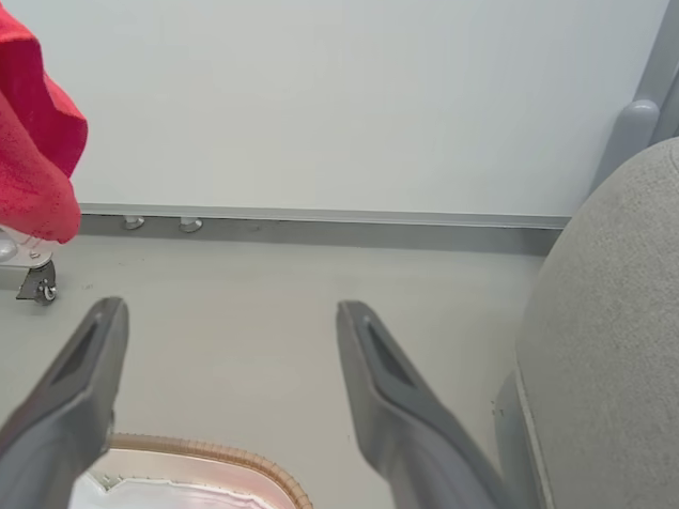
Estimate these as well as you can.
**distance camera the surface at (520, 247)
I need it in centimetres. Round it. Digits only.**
81

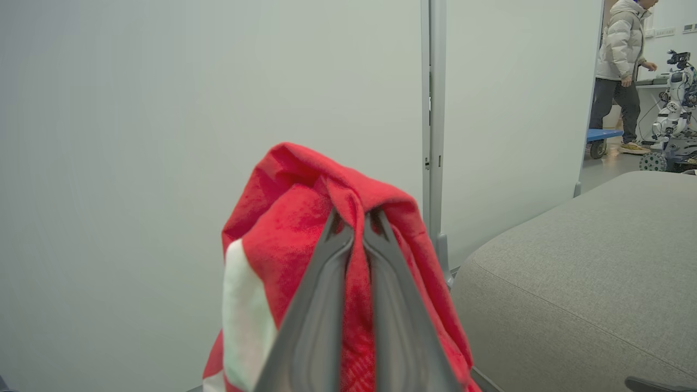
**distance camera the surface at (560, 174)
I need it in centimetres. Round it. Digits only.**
114

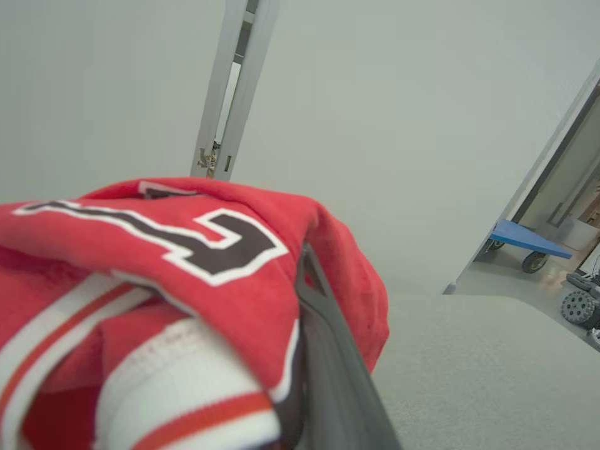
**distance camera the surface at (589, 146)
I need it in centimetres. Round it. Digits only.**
347

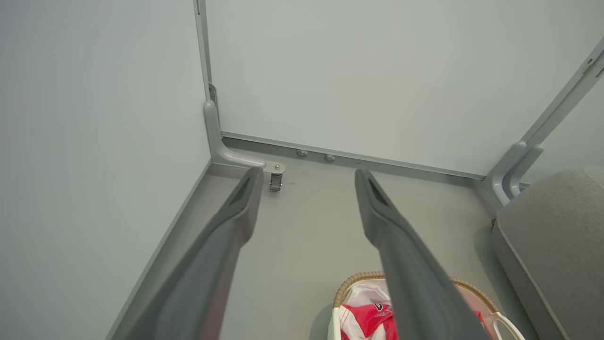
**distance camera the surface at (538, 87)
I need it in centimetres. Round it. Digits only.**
57

